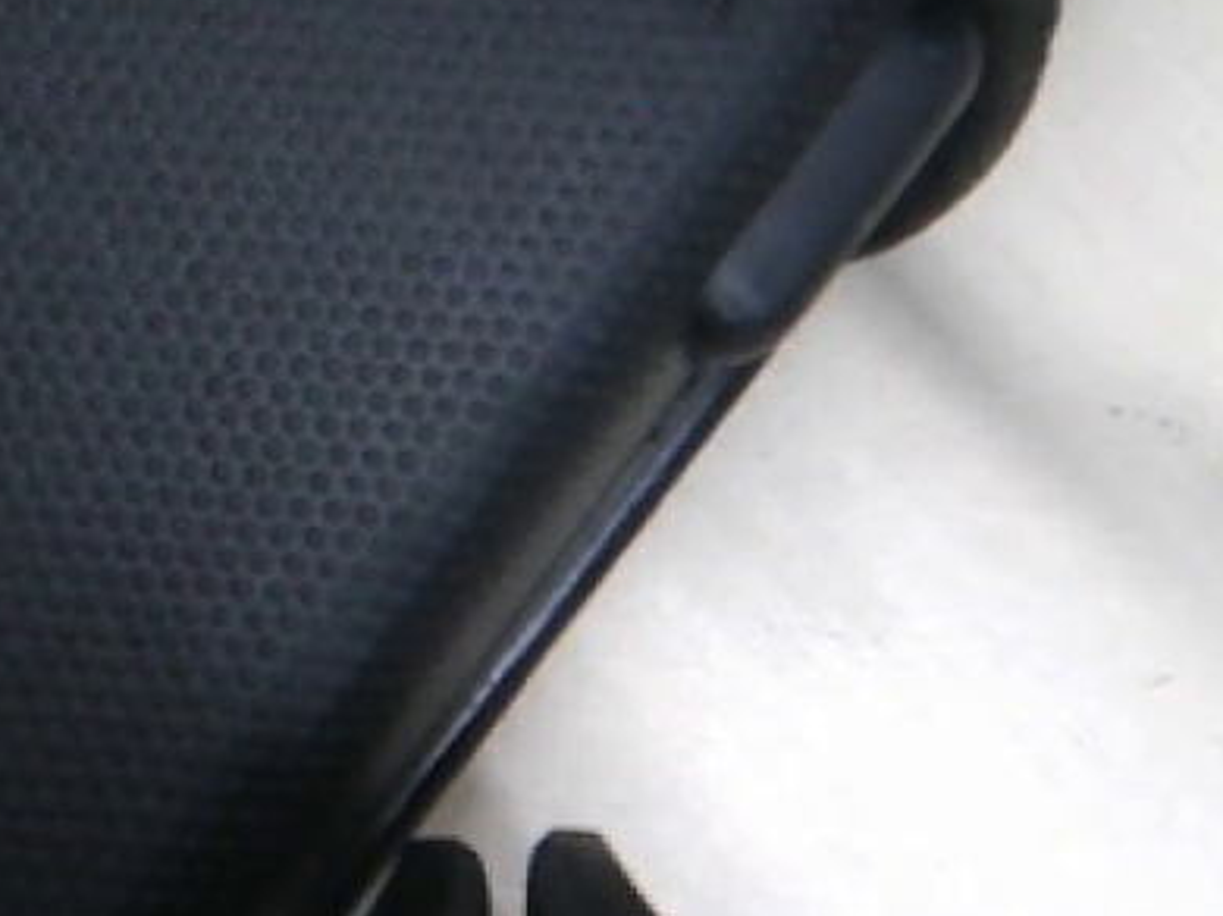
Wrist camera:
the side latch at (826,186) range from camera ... 10.5 centimetres
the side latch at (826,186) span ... 2.9 centimetres
